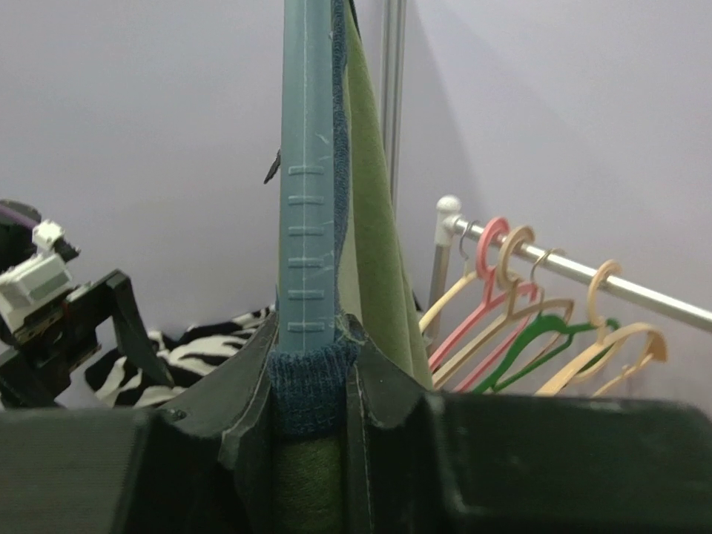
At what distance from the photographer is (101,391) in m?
0.84

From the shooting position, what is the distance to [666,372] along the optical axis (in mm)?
709

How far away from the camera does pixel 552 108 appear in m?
0.75

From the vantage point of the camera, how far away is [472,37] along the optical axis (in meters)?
0.84

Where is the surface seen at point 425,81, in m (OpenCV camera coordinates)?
(0.133, -0.364, 0.949)

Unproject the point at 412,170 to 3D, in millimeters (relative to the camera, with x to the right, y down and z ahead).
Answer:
(118, -205, 1035)

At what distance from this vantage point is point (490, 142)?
0.86m

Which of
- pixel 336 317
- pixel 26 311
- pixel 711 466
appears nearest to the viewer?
pixel 711 466

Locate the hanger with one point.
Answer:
[307,167]

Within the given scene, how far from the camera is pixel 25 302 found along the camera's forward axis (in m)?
0.35

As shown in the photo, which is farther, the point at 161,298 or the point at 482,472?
the point at 161,298

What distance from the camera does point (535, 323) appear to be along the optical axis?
0.64 metres

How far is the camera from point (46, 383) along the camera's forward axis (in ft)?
1.29

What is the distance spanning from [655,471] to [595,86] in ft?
2.55

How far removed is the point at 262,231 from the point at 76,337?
1.856 ft

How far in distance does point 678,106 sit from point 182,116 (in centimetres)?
73.0

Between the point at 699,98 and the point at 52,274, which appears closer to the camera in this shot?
the point at 52,274

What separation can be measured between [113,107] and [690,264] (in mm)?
881
